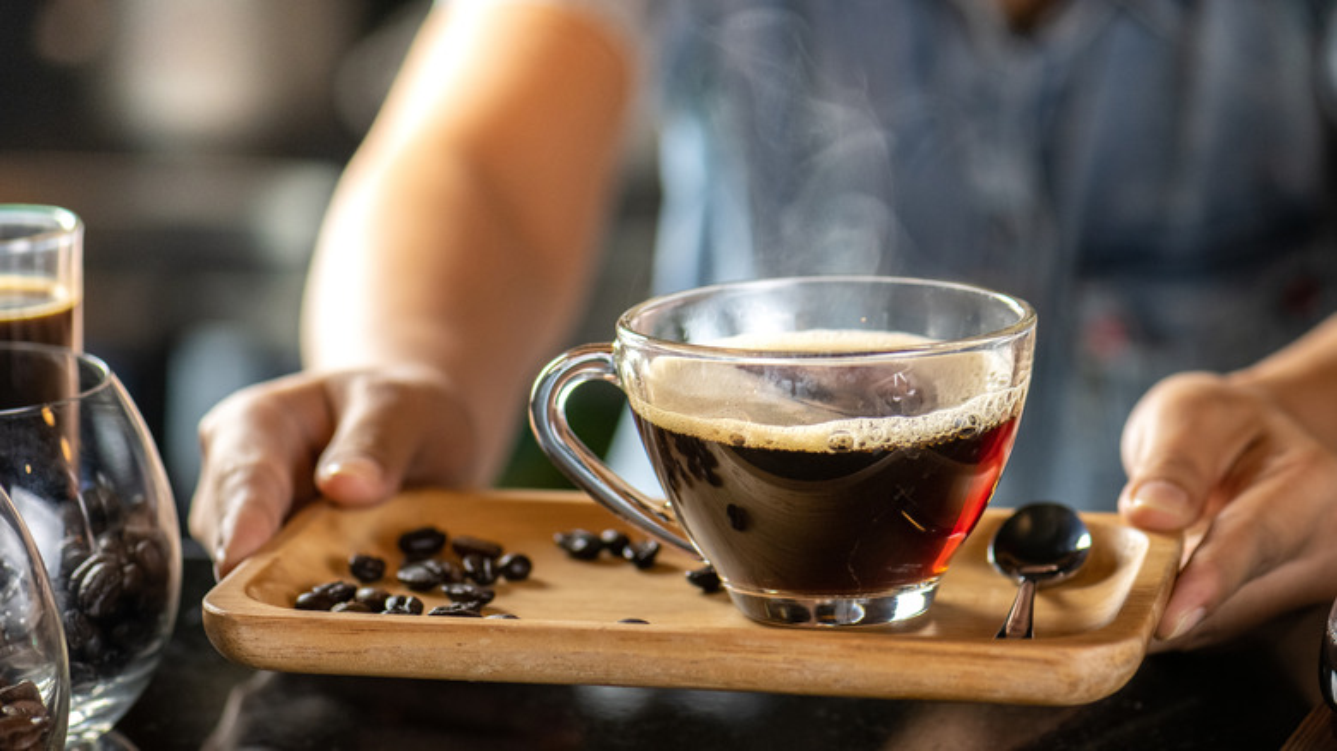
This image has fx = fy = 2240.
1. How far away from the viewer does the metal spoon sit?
54.3 centimeters
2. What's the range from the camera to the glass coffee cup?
48.6 centimeters
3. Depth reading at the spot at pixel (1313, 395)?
68.0 centimeters
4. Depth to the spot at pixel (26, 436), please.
47.1 centimeters
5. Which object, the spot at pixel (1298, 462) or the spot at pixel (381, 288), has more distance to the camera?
the spot at pixel (381, 288)
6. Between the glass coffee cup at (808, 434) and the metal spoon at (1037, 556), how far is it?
8.7 centimeters
